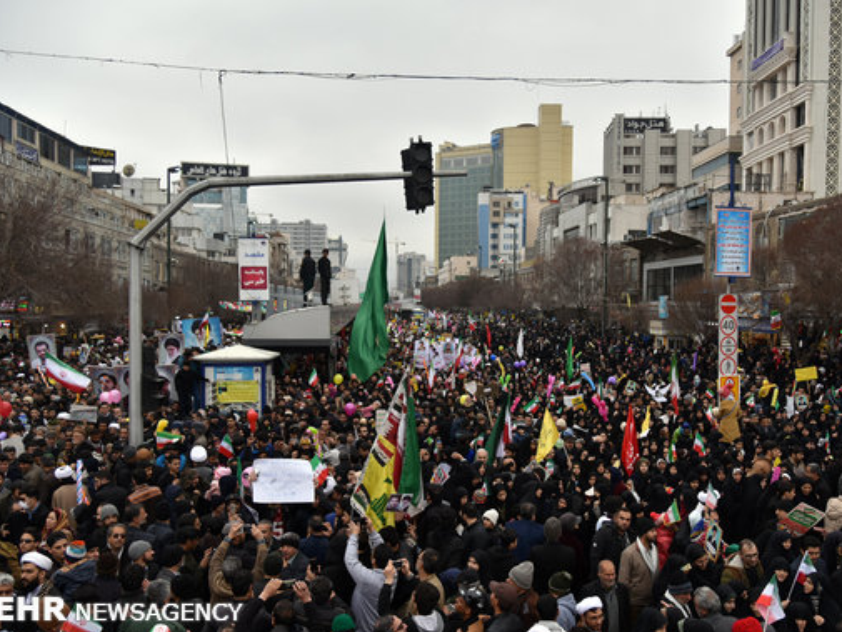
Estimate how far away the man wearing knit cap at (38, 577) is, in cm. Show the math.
Endpoints: (36, 550), (36, 597)
True span ≈ 35.3 cm
Span in the image = 597 - 550 = 47 px
Focal length ≈ 840 px
Depth = focal length * true span / span in the image = 840 * 35.3 / 47 = 630.9 cm
